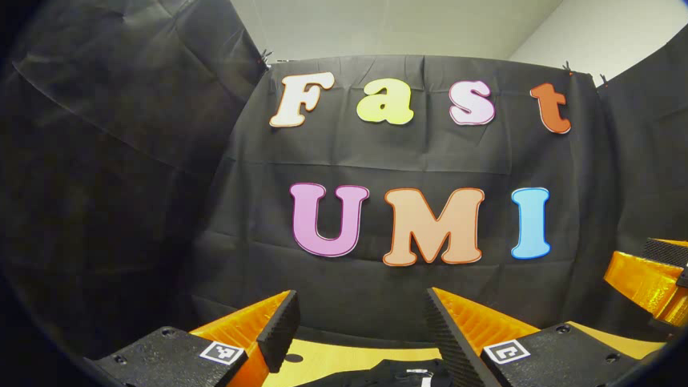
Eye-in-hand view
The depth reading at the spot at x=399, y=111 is 906 millimetres.
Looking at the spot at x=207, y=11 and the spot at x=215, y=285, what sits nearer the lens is the spot at x=207, y=11.
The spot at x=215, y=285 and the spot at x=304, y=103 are 945 millimetres apart.
